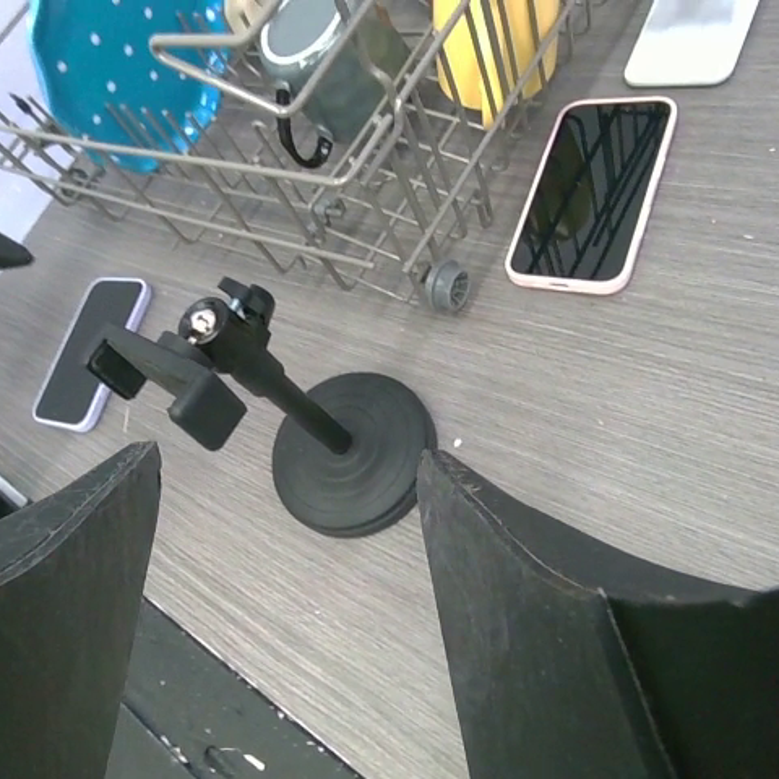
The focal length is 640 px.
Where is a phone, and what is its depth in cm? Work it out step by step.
Location: (589, 203)
Edges: (537, 175), (649, 208)
Apparent span = sqrt((649 - 537)^2 + (208 - 175)^2) = 117 px
Actual span: about 7.7 cm
Distance = focal length * actual span / apparent span = 640 * 7.7 / 117 = 42.1 cm
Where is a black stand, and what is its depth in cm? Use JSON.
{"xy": [354, 434], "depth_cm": 40.5}
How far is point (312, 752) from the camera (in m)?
0.353
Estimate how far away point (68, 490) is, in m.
0.112
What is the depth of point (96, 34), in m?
0.488
